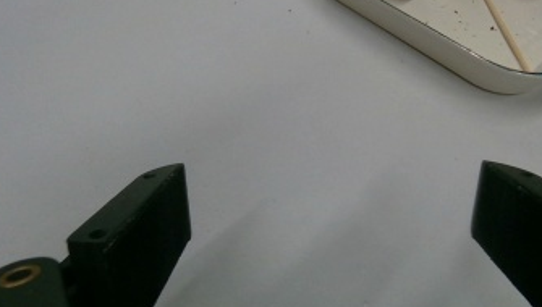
Query: Give me the range from the camera to the spot at <186, 49>. No need to be exact. Reply in plain English.
Result: Relative to the camera, the spot at <186, 49> sits at a depth of 0.18 metres.
Query: Give me the range from the camera to the spot at <452, 267>. No need to be exact. Reply in plain English.
Result: Relative to the camera, the spot at <452, 267> sits at a depth of 0.12 metres.
Query: Give me the range from the camera to the spot at <340, 207>. No need to be exact. Reply in plain English.
Result: Relative to the camera, the spot at <340, 207> sits at a depth of 0.13 metres.
Query: Give me the range from the camera to the spot at <413, 204>. No need to be exact. Reply in plain English.
Result: Relative to the camera, the spot at <413, 204> sits at a depth of 0.13 metres.
Query: Give me the range from the camera to the spot at <186, 272>. No need to be exact. Reply in plain English.
Result: Relative to the camera, the spot at <186, 272> sits at a depth of 0.12 metres.
